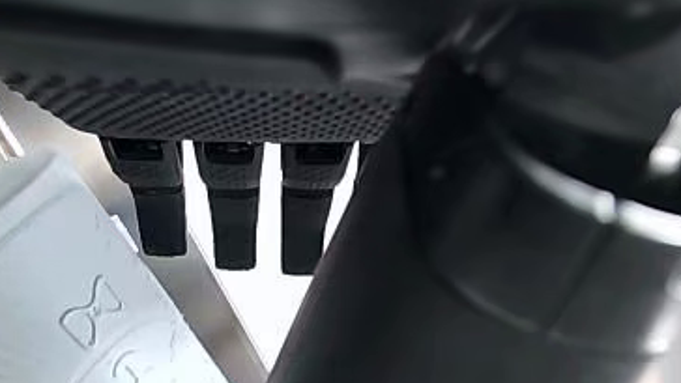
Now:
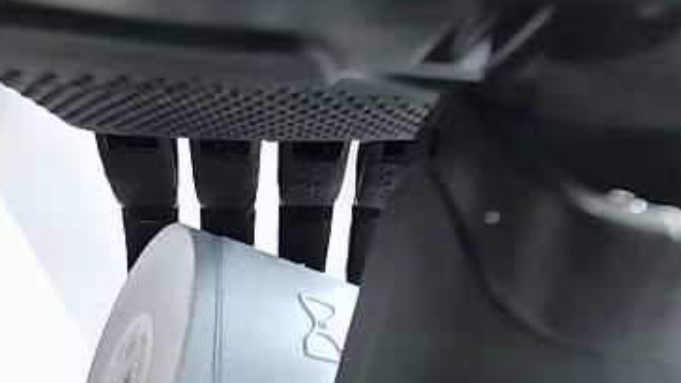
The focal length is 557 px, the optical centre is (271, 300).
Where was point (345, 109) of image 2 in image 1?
on the gripper
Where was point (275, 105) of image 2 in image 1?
on the gripper
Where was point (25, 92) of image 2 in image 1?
on the gripper
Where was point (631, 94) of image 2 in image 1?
on the gripper
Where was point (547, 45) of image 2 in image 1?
on the gripper
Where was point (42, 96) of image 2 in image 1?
on the gripper
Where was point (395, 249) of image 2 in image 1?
on the gripper
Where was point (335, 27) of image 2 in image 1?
on the gripper
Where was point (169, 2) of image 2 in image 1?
on the gripper
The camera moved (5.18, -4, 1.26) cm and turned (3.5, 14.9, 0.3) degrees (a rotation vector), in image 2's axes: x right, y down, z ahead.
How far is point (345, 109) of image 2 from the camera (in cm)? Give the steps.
In image 1: it moves with the camera, so can't triangulate
Depth by eye ≈ 7.7 cm
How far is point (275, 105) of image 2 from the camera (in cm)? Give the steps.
In image 1: it moves with the camera, so can't triangulate
Depth by eye ≈ 7.7 cm
